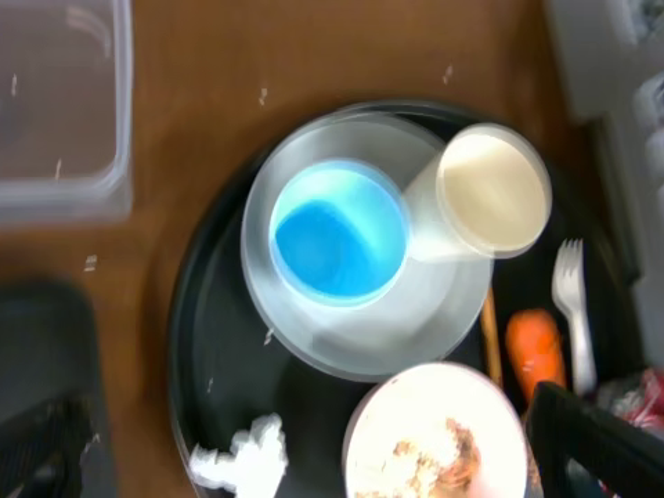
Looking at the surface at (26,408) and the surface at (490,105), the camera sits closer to the surface at (26,408).
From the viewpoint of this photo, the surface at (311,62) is thirty-six centimetres away.
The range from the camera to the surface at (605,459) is seven centimetres.
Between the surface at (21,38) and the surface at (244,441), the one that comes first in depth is the surface at (244,441).
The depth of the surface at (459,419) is thirty-two centimetres.
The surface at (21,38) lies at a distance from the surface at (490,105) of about thirty-seven centimetres.
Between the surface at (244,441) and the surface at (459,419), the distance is fifteen centimetres.
